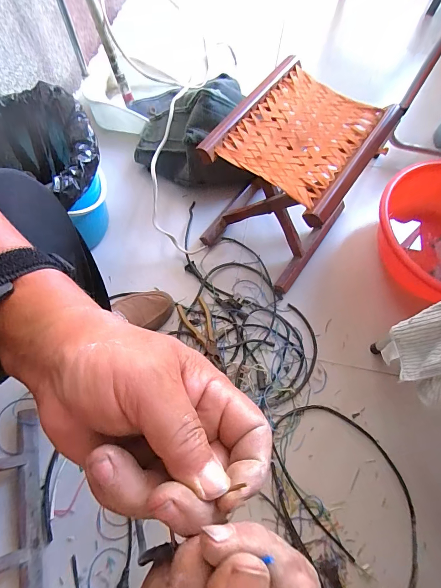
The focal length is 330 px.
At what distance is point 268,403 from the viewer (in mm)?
671

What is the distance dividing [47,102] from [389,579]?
1093 millimetres

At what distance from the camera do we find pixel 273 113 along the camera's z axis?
592mm

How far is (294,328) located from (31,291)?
62.0 cm

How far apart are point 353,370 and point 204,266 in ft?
1.352

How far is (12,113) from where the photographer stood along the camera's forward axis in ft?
2.211

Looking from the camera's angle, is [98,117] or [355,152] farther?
[98,117]

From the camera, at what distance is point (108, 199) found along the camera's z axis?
32.84 inches

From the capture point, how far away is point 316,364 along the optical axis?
0.707 meters

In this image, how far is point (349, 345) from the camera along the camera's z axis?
0.732 metres

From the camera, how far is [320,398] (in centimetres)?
67.8

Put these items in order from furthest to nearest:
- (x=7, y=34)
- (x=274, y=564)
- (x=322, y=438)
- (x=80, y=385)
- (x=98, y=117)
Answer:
(x=98, y=117)
(x=7, y=34)
(x=322, y=438)
(x=80, y=385)
(x=274, y=564)

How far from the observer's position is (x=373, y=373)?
2.304 ft

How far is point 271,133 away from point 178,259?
37.9 cm

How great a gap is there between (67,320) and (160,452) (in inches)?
3.41

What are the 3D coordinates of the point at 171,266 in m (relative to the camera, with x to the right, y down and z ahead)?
(-0.125, -0.069, 0.833)

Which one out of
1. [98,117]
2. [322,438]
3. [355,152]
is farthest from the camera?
[98,117]

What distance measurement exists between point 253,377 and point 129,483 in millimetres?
564

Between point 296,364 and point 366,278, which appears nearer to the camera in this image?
point 296,364

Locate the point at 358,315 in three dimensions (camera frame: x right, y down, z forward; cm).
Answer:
(32.0, 5.0, 75.8)

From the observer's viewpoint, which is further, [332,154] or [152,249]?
[152,249]

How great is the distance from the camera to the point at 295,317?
747 mm

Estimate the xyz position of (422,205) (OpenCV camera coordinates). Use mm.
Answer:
(507, -222, 817)
